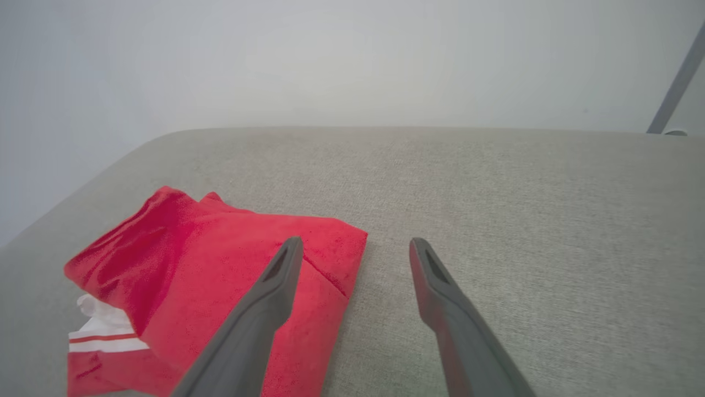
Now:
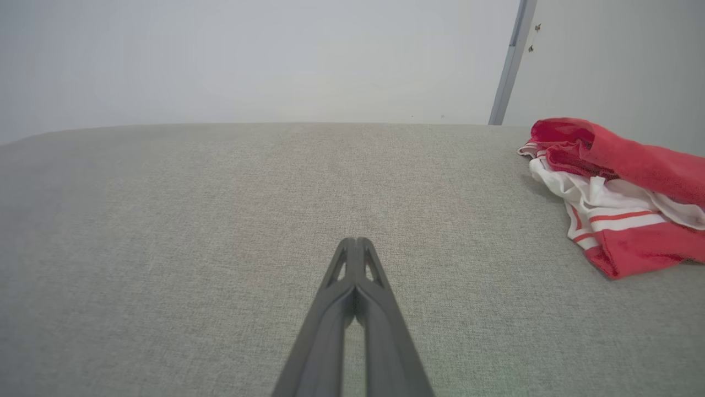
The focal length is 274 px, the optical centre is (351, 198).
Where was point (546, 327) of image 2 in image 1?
out of view
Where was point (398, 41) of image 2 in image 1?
[532, 22]
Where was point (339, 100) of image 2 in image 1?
[446, 96]
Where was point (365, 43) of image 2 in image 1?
[486, 28]
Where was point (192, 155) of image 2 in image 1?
[295, 178]
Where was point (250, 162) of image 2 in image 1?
[352, 193]
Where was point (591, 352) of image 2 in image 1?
out of view
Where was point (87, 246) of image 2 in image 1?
hidden
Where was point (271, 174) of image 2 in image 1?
[375, 213]
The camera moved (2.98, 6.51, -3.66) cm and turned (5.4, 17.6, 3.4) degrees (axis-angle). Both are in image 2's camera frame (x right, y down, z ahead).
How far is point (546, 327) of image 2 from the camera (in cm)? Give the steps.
Match in image 1: out of view, so can't triangulate
Depth by eye: about 16.4 cm
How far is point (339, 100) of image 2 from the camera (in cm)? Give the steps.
Match in image 1: (446, 96)
Lens distortion: small
With the camera's turn undone = (446, 96) rotated by (-5.4, -17.6, -3.4) degrees = (352, 126)
Shift in y = 126 - 100 = 26 px
Pixels from centre = 126 - 198 = -72 px
Depth = (focal length * move down - pixels from centre * move ahead) / shift = (274 * 6.51 - (-72) * (-3.66)) / 26 = (1783.74 - 263.52) / 26 = 1520.22 / 26 = 58.5 cm
